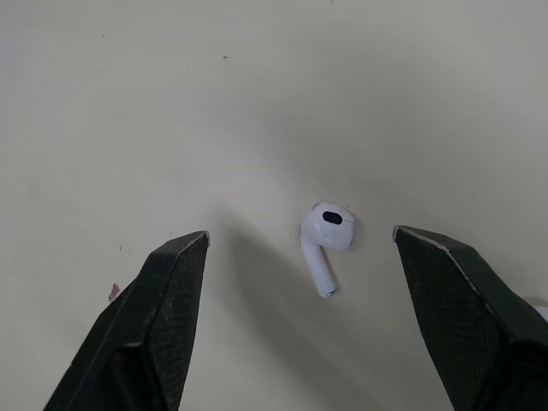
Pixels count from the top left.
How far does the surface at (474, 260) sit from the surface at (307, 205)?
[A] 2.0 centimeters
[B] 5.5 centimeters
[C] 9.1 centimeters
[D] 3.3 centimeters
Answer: [B] 5.5 centimeters
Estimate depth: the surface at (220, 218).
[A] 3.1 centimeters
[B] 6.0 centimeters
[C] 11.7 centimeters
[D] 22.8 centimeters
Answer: [C] 11.7 centimeters
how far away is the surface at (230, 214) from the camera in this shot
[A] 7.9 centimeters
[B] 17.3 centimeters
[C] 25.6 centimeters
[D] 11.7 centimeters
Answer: [D] 11.7 centimeters
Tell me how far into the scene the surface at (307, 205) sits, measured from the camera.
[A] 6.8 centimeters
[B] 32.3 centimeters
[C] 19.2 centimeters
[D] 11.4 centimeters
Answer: [D] 11.4 centimeters
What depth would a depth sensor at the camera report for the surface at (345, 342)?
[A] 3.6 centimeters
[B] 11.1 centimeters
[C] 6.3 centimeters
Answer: [B] 11.1 centimeters
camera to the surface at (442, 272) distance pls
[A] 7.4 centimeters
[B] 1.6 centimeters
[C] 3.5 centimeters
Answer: [A] 7.4 centimeters
